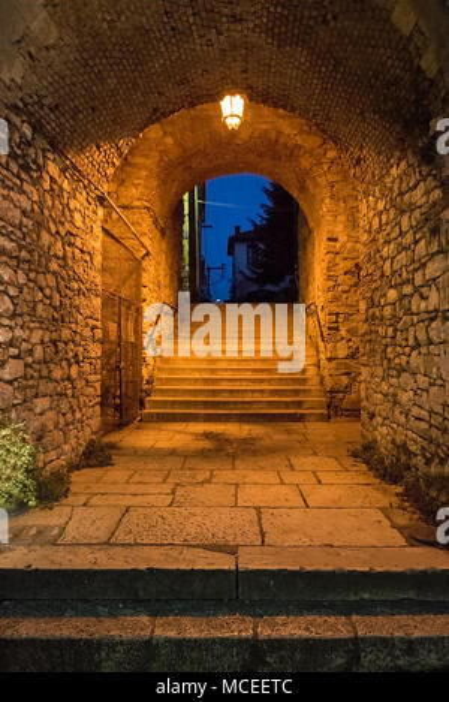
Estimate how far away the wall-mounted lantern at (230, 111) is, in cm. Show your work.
Endpoints: (232, 94), (232, 129)
True span ≈ 39.8 cm
Span in the image = 129 − 94 = 35 px
Focal length ≈ 410 px
Distance = focal length × true span / span in the image = 410 × 39.8 / 35 = 466.2 cm
